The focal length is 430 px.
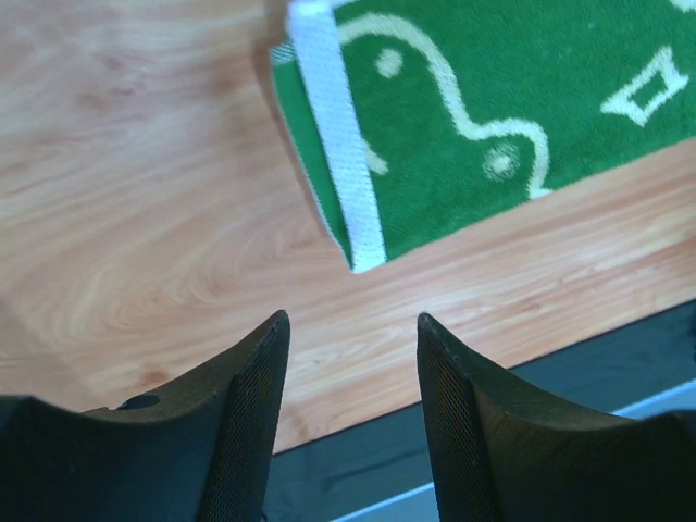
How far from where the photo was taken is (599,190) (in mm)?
263

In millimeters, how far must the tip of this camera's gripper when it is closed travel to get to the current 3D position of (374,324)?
133

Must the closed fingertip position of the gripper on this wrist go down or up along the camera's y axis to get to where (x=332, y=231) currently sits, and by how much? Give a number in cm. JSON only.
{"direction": "up", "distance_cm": 3.7}

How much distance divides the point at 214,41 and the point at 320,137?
57 mm

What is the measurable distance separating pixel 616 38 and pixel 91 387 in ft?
1.102

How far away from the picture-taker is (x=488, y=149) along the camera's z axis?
21.0cm

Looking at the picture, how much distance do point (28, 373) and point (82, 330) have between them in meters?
0.044

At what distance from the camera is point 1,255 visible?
0.198 metres

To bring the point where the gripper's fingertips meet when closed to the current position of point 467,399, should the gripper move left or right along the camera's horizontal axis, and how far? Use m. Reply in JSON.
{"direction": "right", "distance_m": 0.023}

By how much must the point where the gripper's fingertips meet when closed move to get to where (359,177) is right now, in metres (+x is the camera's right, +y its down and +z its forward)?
(0.003, -0.060, 0.045)

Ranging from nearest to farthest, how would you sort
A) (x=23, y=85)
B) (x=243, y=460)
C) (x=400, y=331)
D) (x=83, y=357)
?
(x=243, y=460)
(x=23, y=85)
(x=83, y=357)
(x=400, y=331)

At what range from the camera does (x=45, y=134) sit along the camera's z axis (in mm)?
175

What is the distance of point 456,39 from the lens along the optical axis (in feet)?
0.580

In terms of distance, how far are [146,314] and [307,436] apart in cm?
16.0

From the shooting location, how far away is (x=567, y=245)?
0.282 meters

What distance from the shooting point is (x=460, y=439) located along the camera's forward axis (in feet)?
0.283

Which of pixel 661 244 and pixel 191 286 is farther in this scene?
pixel 661 244

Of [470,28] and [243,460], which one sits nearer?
[243,460]

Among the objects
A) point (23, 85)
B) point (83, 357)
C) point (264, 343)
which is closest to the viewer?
point (264, 343)

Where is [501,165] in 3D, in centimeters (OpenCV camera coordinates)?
(7.5, -5.0, 21.6)

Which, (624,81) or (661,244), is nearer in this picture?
(624,81)

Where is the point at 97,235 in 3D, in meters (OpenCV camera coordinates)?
(-0.125, -0.014, 0.204)

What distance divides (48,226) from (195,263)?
67mm

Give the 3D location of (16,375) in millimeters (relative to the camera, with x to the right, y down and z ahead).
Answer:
(-190, 63, 236)

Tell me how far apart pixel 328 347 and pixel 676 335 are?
31.2cm

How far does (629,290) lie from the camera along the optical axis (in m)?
0.325

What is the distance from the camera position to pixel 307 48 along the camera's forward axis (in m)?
0.160
